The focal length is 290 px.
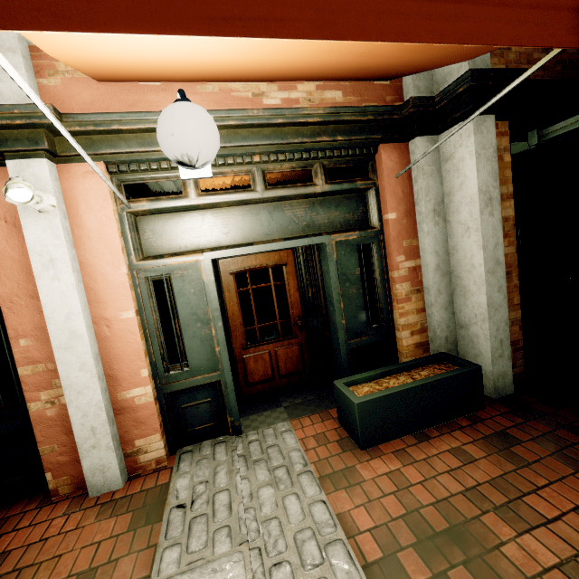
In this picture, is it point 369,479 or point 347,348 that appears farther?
point 347,348

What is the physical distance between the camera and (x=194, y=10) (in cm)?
105

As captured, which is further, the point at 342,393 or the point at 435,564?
the point at 342,393

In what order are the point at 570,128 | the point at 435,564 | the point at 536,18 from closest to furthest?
the point at 536,18 → the point at 435,564 → the point at 570,128

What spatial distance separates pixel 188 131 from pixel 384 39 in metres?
0.95

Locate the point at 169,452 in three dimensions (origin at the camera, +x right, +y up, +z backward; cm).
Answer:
(-131, -179, -317)

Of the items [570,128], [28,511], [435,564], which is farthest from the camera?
[570,128]

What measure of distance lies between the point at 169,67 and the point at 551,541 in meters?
4.07

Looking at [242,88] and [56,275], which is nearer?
[56,275]

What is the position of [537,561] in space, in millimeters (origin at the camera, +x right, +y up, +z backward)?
(1447, -1584, -1687)

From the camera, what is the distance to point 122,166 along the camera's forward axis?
2803 millimetres

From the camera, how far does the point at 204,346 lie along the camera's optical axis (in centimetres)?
322

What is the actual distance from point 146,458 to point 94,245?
2200 mm

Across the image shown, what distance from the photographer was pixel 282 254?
14.7ft

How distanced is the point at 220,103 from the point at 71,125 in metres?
1.33

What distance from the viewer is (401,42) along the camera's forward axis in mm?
1259

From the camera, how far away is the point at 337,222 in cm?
355

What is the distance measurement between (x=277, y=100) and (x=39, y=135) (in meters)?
2.18

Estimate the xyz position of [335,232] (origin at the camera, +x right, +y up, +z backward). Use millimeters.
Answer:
(556, 699, -3523)

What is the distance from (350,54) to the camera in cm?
204

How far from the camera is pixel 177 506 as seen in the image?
2.44 metres

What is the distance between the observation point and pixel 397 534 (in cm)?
196

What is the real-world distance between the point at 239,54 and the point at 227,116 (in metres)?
0.92
